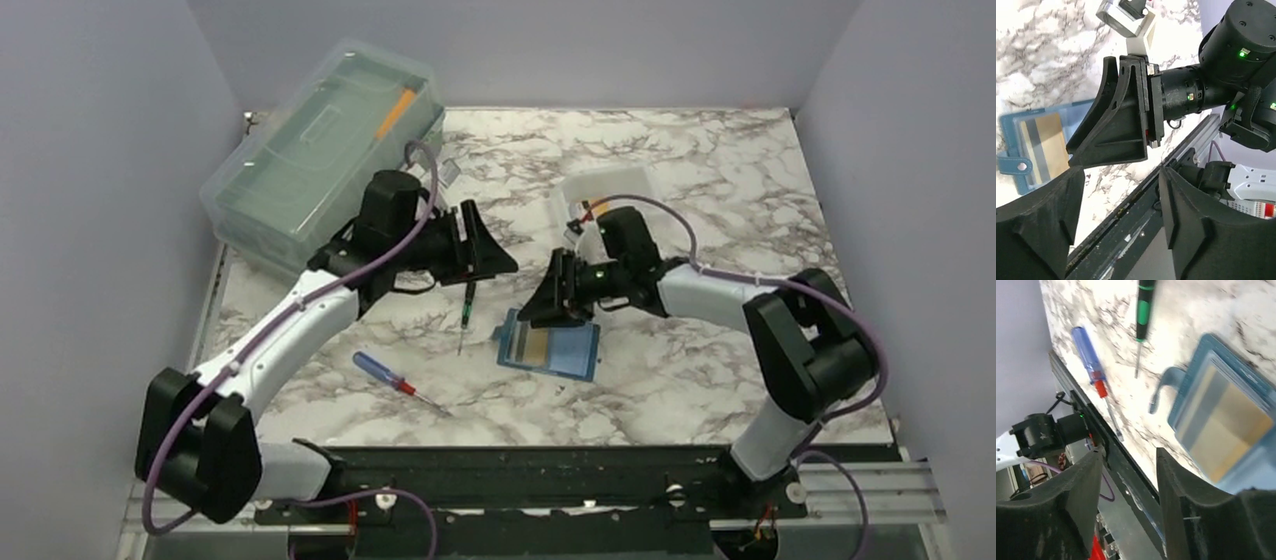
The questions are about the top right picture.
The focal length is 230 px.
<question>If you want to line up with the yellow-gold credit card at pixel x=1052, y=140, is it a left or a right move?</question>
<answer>Left for the yellow-gold credit card at pixel x=1052, y=140.</answer>
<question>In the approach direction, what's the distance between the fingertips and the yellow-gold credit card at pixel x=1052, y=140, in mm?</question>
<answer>Still 118 millimeters.</answer>
